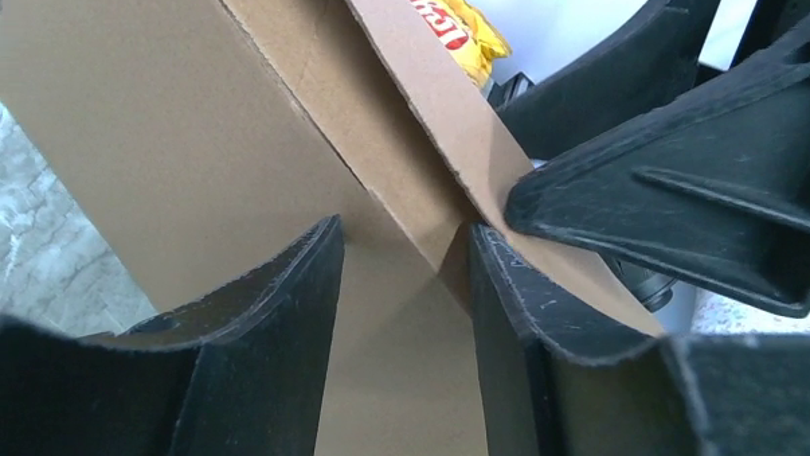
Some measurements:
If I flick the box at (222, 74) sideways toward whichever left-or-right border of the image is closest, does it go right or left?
left

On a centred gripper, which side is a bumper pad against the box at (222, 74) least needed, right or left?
right

